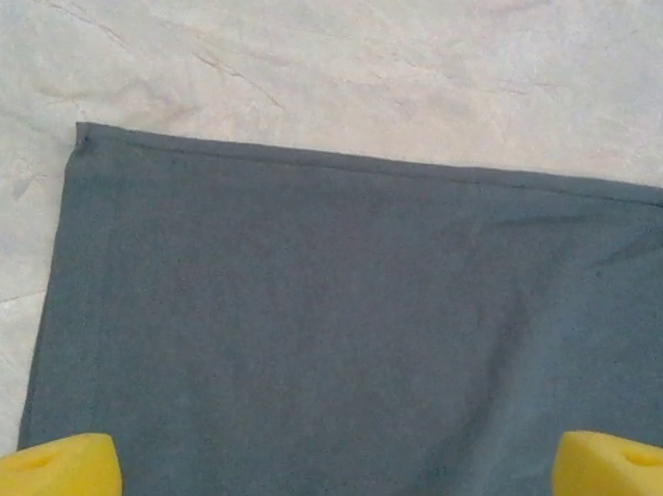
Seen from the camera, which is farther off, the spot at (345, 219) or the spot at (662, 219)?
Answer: the spot at (662, 219)
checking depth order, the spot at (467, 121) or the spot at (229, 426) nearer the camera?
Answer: the spot at (229, 426)
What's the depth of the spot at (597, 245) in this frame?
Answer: 289 millimetres
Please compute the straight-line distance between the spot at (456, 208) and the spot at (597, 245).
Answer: 81 millimetres
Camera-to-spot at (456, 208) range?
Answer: 277 millimetres
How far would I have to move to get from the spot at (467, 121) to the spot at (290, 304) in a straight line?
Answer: 139 millimetres
